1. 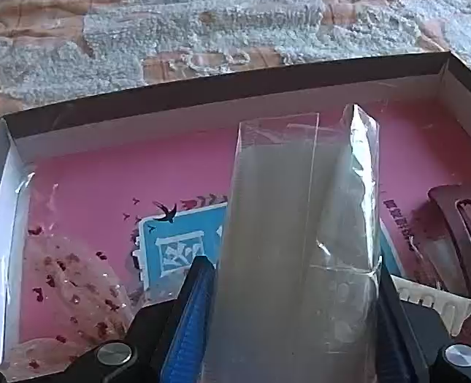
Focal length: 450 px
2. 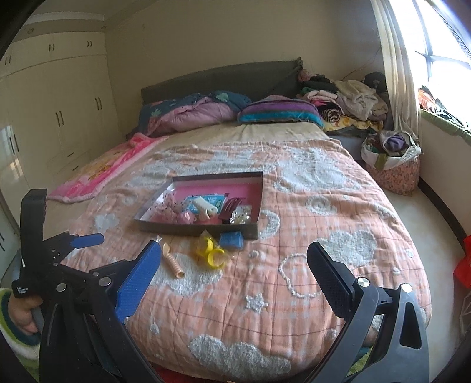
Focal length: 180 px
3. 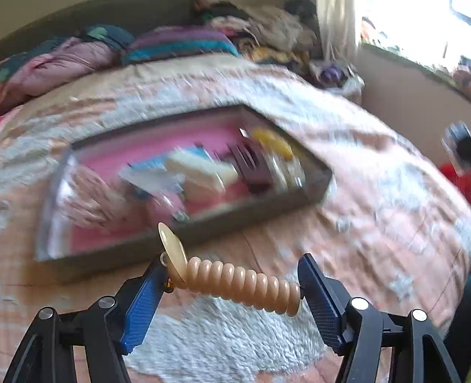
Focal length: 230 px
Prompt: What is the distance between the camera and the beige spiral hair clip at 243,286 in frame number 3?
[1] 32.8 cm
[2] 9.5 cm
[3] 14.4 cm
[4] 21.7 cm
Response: 2

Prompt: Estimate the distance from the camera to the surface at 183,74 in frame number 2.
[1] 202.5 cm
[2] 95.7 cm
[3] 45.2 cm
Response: 1

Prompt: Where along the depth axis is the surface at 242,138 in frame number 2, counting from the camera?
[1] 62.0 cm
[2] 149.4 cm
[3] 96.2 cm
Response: 3

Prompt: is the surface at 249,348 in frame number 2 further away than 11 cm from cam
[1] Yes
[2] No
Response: 1

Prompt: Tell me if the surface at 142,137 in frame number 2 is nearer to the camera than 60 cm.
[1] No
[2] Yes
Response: 1

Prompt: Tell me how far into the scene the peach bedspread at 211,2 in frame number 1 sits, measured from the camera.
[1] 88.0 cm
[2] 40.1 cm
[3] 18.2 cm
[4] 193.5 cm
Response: 2

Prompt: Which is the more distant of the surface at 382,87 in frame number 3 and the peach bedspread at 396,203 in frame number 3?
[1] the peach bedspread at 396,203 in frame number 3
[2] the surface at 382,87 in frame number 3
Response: 2

